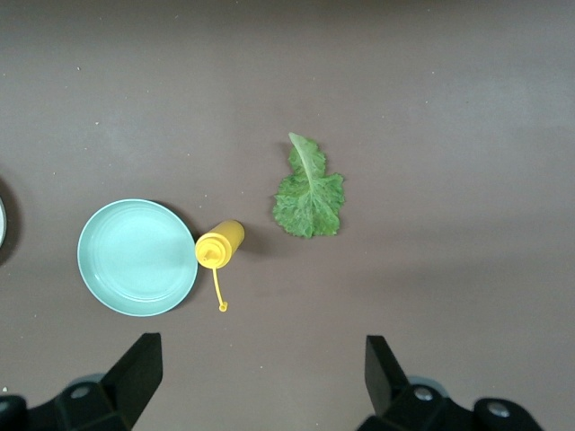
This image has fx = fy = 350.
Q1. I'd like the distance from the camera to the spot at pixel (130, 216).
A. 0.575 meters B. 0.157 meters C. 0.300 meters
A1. A

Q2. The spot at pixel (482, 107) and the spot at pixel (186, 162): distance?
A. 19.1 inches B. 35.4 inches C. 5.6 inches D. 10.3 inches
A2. A

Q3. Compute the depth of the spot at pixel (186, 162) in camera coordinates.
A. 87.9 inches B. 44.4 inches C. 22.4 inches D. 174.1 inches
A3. C

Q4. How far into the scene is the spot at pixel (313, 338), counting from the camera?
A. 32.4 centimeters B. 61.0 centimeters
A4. B

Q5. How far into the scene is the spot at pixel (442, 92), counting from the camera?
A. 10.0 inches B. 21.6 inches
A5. B

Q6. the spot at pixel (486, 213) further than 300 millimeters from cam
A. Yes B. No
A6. A

